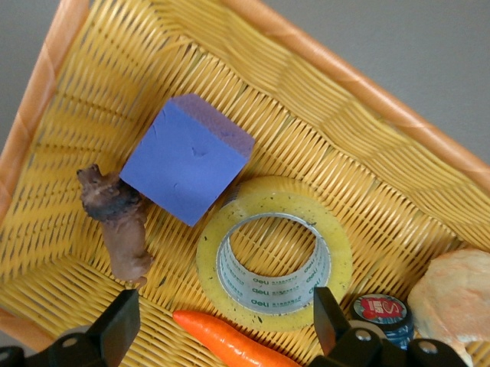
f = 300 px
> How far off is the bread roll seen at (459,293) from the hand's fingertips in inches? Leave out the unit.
6.5
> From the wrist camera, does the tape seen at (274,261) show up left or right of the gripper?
right
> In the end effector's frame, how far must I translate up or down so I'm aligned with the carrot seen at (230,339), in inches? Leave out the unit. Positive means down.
+3.5
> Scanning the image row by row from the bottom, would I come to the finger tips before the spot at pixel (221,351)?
no
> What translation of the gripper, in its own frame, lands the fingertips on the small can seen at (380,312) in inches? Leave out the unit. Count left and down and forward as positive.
[-4.6, +1.9, +2.4]
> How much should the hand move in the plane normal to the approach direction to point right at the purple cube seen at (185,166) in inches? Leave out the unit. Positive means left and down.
[+1.0, -2.7]
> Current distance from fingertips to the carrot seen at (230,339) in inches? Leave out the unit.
4.8
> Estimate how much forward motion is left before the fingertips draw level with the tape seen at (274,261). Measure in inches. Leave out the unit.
3.5
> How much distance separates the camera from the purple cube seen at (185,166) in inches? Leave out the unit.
7.0
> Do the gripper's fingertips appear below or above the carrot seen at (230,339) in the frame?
above
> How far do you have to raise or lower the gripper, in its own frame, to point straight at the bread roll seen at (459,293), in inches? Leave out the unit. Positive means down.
+0.8
